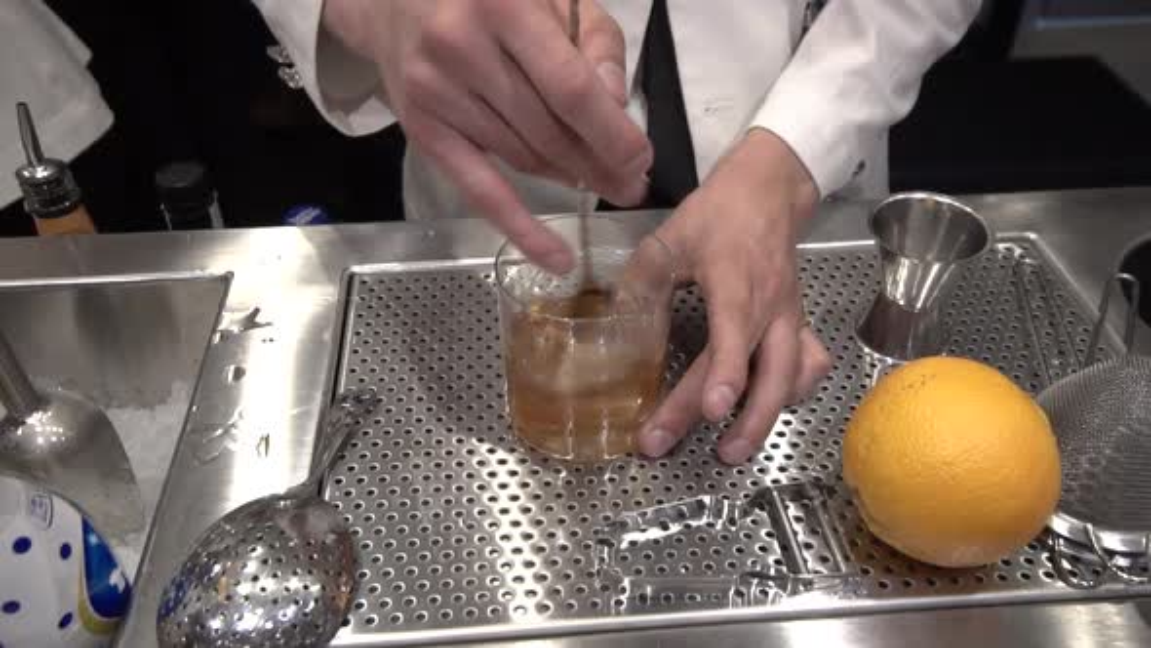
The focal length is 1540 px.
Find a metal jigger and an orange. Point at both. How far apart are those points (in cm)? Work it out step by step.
Metal jigger: at (917, 272), depth ≈ 65.7 cm
Orange: at (951, 463), depth ≈ 54.4 cm
Gap across the image ≈ 7.3 cm
Depth gap = 65.7 - 54.4 = 11.3 cm
Total distance = √(gap across the image² + depth gap²) = √(7.3² + 11.3²) = 13.5 cm
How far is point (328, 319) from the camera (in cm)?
69.1
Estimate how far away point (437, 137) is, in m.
0.605
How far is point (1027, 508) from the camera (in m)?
0.546
